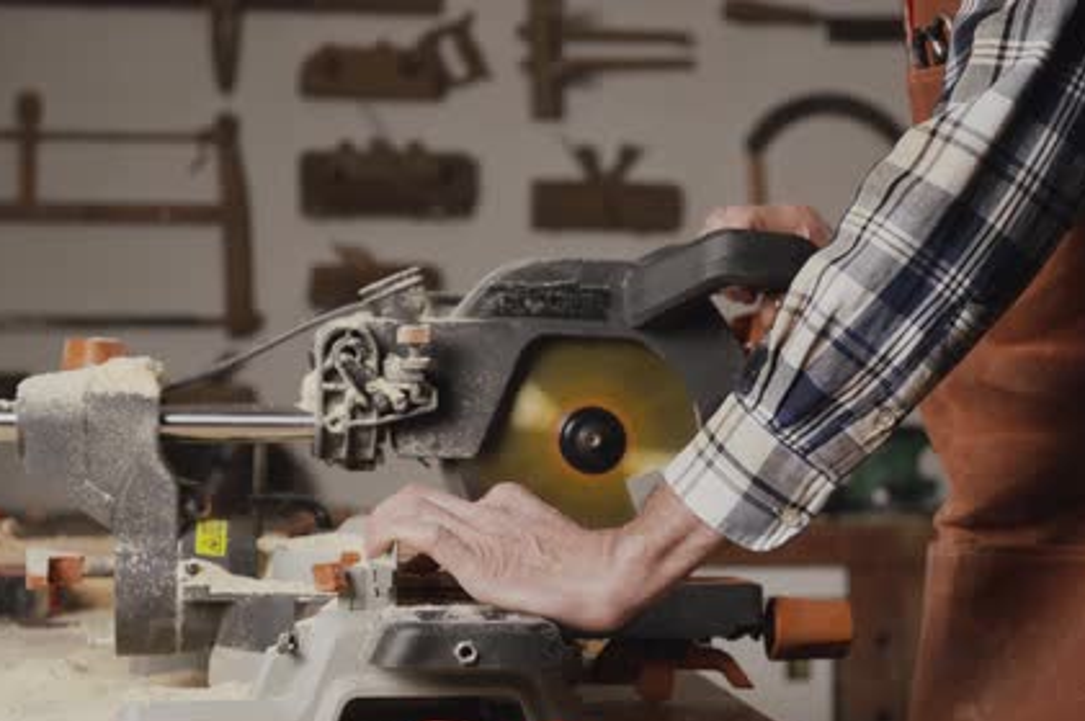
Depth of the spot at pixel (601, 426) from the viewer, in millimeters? about 1838 millimeters
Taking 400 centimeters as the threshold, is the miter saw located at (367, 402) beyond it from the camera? no
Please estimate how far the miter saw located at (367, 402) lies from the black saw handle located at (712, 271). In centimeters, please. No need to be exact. about 25 centimeters
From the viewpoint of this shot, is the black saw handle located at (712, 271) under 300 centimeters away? yes
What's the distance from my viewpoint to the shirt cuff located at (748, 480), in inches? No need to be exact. about 65 inches
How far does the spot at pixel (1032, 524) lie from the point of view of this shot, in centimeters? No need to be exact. about 184 centimeters
